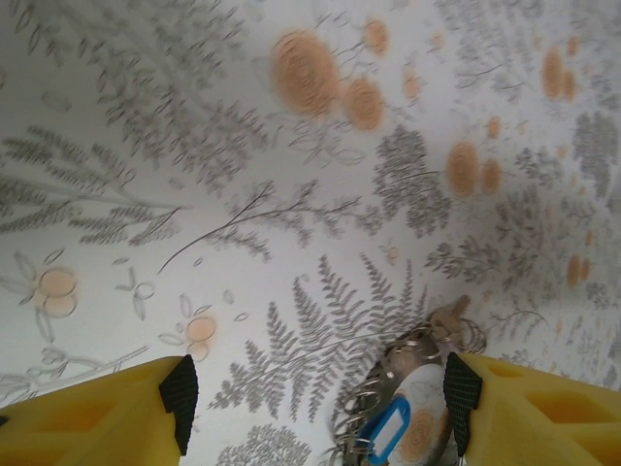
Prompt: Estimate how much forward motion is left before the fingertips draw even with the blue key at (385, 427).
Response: about 94 millimeters

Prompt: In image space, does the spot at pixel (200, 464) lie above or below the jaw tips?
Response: below

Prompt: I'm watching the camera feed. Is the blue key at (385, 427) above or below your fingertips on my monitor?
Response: below

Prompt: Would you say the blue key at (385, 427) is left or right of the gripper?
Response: right

